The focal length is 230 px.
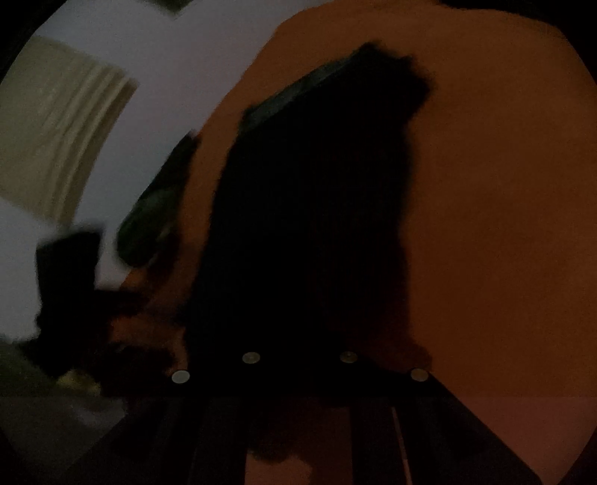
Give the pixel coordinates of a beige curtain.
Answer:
[56, 134]

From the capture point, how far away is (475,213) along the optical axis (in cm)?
12.8

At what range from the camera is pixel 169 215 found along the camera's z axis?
0.480 m

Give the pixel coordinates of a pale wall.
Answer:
(157, 67)

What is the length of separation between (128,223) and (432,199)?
0.577 metres

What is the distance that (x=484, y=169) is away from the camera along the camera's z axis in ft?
0.416

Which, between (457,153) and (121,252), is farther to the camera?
(121,252)

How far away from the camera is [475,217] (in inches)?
5.00

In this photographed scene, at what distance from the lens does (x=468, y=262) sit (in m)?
0.124

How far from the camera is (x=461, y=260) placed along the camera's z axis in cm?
12.8

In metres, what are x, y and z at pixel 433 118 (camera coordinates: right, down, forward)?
(0.131, -0.128, 0.166)

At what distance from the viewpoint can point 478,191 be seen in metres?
0.128

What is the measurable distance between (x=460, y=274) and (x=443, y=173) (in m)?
0.082

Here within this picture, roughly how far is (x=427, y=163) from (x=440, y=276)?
0.314 feet

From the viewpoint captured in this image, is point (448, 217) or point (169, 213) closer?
point (448, 217)

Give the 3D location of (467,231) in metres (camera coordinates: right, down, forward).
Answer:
(0.119, -0.014, 0.130)

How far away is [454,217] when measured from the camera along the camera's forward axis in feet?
0.453

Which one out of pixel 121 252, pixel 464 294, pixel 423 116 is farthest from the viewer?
pixel 121 252
